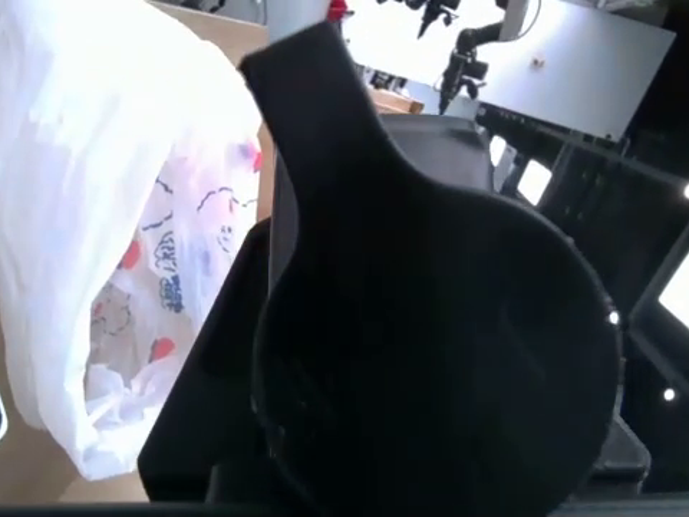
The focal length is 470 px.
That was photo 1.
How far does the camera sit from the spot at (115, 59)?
21.2 cm or so.

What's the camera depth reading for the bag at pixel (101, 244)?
About 21.8 cm.

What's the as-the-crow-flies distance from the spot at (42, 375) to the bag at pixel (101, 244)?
That's roughly 8.7 cm.

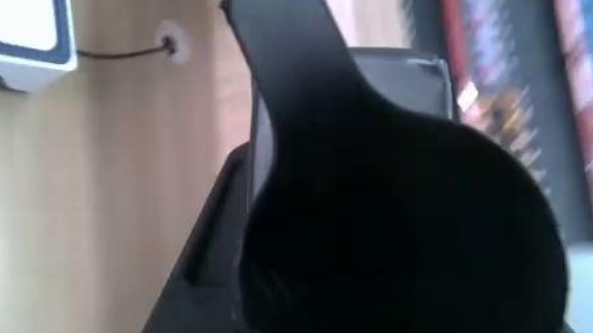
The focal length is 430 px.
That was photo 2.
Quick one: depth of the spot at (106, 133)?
Its depth is about 43.9 cm.

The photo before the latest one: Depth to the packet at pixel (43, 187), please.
Looks like 21.4 cm.

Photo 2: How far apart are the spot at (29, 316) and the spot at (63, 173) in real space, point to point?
Roughly 12.7 cm.

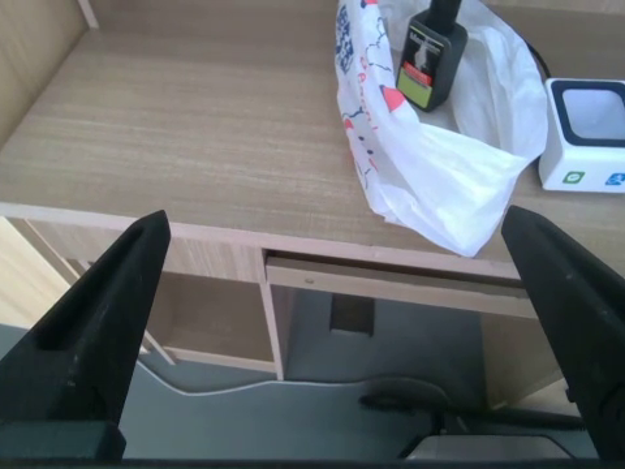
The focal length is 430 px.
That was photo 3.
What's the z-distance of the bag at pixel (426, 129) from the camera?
That's 34.9 cm.

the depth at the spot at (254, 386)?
That's 104.0 cm.

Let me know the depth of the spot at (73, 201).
About 44.4 cm.

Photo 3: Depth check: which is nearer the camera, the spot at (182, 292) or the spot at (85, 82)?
Going with the spot at (85, 82).

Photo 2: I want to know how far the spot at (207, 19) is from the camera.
About 62.7 cm.

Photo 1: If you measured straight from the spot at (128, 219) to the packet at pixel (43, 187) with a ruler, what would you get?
About 4.3 cm.

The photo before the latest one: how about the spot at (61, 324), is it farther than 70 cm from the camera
No

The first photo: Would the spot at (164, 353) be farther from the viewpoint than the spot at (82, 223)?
Yes

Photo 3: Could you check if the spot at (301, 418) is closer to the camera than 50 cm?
No

